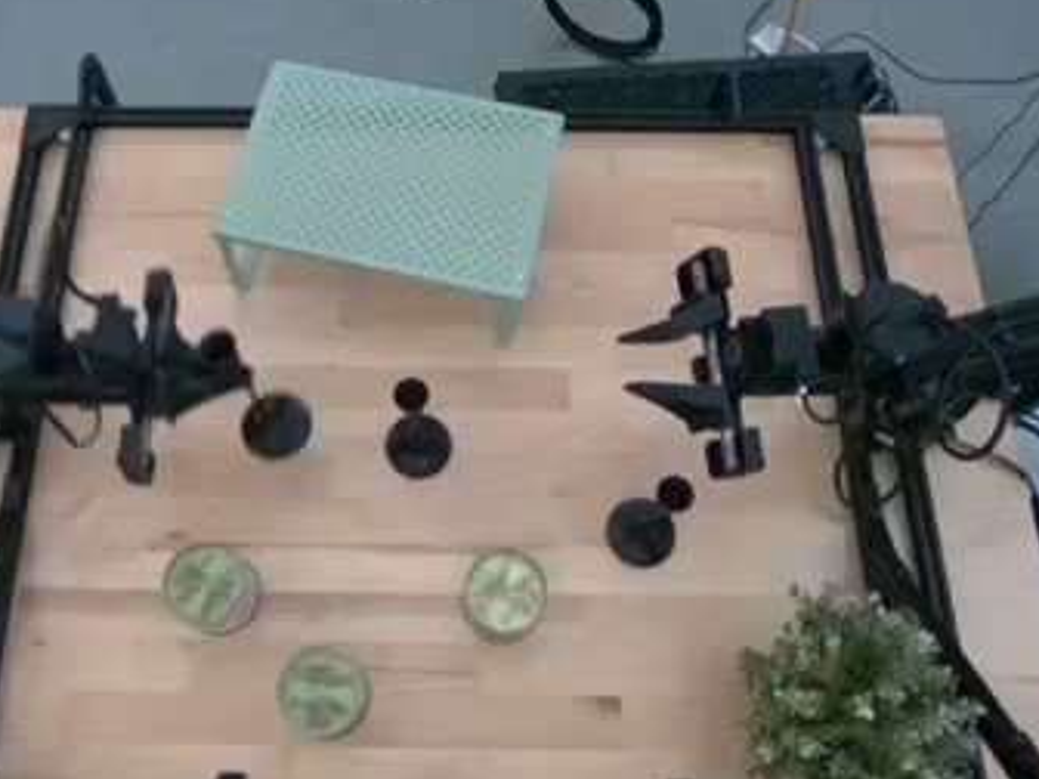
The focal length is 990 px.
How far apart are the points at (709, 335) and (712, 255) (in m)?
0.06
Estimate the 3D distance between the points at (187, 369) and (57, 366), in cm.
10.5
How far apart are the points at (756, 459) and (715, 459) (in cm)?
5.7
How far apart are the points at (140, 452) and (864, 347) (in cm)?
55.8
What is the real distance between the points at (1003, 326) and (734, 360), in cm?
21.5
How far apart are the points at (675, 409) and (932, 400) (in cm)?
27.9
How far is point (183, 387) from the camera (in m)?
0.81
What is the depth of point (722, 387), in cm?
74.5
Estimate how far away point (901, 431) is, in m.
0.92
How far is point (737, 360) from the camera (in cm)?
78.4
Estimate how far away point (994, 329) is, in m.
0.78
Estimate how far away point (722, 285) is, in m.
0.79
